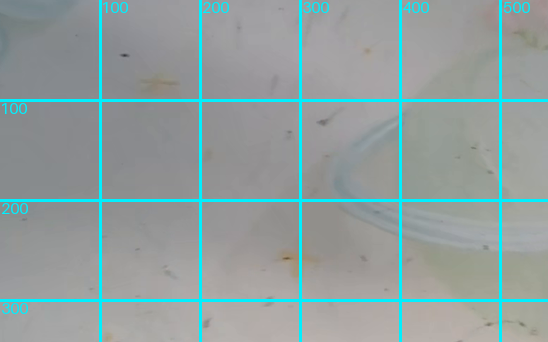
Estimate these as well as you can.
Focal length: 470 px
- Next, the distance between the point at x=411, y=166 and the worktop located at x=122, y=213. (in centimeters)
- approx. 17.9 cm
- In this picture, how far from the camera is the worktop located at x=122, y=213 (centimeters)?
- approx. 29.5 cm
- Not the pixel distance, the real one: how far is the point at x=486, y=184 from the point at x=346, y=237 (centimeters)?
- approx. 10.1 cm
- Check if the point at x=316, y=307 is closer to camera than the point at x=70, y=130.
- yes
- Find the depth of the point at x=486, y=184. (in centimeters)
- approx. 29.8 cm
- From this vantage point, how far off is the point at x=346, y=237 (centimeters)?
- approx. 28.7 cm
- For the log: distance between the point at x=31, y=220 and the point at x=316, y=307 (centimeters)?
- approx. 16.8 cm
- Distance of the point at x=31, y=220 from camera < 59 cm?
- yes
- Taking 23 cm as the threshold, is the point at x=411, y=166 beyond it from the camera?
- yes
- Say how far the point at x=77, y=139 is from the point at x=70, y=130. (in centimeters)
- approx. 0.7 cm
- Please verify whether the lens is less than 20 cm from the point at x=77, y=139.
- no
